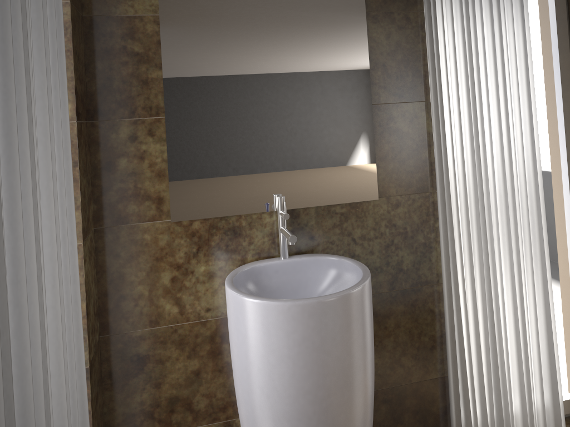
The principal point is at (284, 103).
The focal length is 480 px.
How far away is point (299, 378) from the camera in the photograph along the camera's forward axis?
4.26ft

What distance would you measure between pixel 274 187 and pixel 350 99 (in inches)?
17.2

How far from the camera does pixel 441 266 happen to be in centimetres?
186

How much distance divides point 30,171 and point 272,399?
97cm

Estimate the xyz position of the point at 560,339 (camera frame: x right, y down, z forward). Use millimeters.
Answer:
(1637, 1408, 2861)

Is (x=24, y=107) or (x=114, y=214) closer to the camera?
(x=24, y=107)

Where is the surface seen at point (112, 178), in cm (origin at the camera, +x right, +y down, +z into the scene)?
(-58, 25, 162)

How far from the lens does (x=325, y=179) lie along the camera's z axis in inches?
70.1

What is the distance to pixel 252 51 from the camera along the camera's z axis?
174 cm

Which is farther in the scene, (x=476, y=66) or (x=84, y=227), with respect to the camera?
(x=476, y=66)

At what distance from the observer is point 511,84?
1.97 metres

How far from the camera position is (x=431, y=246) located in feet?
6.15

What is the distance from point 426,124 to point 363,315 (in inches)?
31.6

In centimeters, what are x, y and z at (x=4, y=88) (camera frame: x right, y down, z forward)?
(-40, -2, 69)

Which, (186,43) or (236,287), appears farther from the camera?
(186,43)

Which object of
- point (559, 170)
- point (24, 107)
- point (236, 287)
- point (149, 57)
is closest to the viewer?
point (24, 107)

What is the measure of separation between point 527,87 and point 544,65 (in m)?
0.52

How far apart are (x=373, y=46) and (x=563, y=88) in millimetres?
974

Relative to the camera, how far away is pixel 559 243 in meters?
2.34

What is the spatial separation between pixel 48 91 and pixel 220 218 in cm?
90

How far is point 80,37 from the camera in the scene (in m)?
1.56

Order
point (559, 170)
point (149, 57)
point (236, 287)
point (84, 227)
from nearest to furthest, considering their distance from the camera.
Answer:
point (84, 227) → point (236, 287) → point (149, 57) → point (559, 170)

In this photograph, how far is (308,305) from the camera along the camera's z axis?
1300 mm
